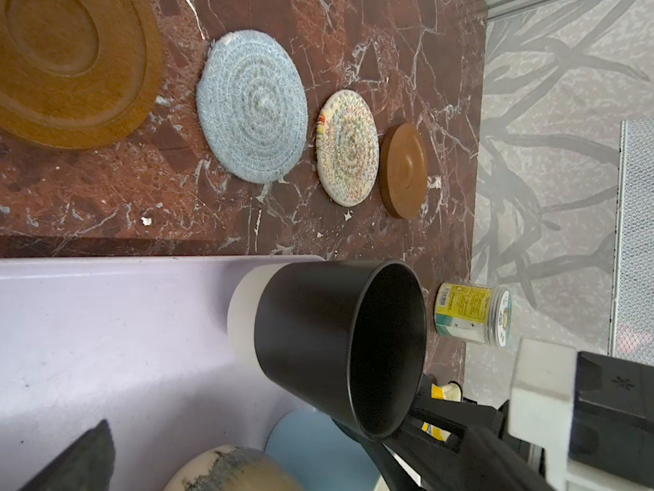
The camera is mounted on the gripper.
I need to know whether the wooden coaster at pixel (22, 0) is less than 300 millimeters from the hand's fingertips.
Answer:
yep
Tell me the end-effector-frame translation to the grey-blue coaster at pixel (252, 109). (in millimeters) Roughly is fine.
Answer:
left 22 millimeters, up 43 millimeters and forward 227 millimeters
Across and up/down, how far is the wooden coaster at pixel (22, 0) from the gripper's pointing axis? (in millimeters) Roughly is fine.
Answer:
left 122 millimeters and up 103 millimeters
